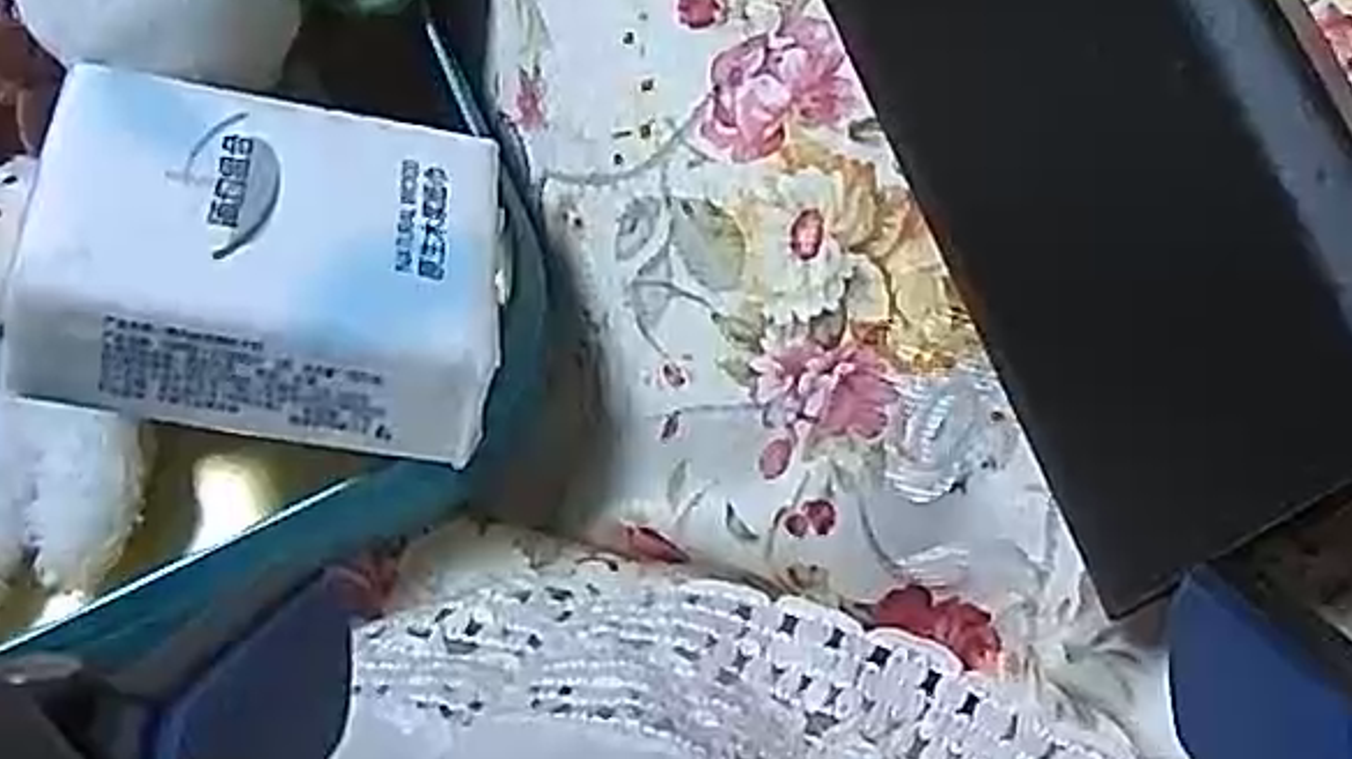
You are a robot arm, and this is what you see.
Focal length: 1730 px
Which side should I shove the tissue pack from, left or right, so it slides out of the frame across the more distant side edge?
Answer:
left
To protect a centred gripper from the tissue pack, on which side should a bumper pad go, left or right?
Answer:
left
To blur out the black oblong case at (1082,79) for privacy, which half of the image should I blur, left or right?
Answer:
right
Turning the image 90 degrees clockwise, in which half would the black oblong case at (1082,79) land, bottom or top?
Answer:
bottom
